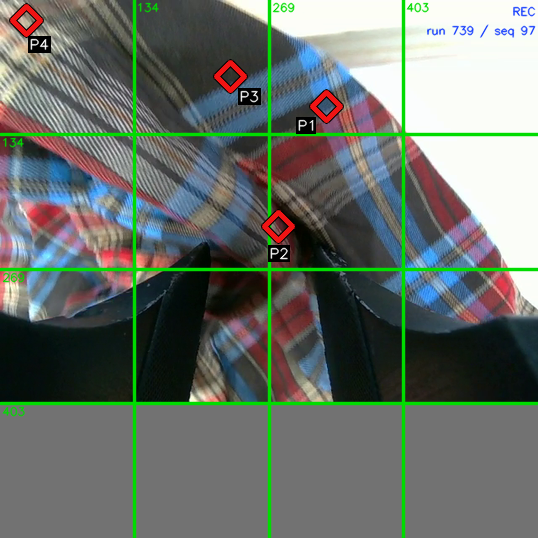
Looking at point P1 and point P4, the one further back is point P1.
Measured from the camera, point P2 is 5 in away.
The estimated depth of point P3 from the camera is 5 in.
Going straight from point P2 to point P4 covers 4 in.
